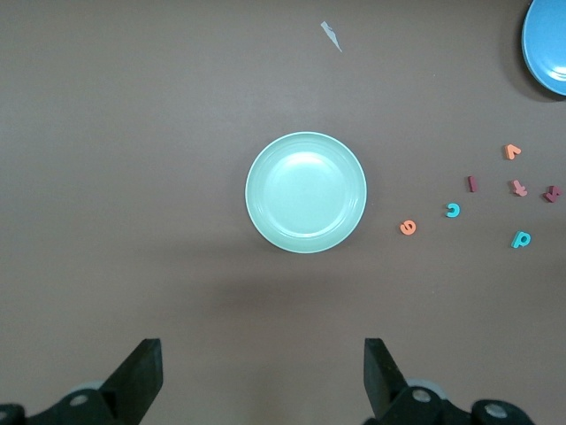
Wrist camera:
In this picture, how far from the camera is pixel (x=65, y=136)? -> About 55.1 centimeters.
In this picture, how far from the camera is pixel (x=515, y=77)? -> About 56.8 centimeters.
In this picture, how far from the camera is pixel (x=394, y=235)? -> About 59.8 centimeters.
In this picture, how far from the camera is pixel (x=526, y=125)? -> About 58.1 centimeters.
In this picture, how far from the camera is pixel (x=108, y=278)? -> About 58.7 centimeters.
